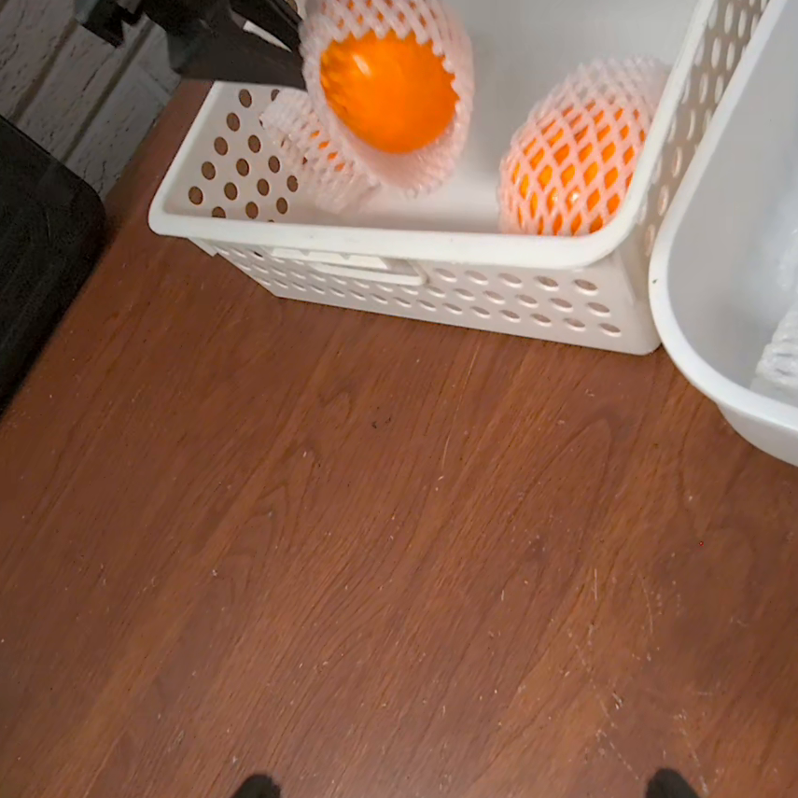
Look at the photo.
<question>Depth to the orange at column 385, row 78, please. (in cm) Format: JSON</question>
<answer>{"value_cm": 23.5}</answer>
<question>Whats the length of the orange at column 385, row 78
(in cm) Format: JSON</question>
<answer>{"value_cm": 5.1}</answer>
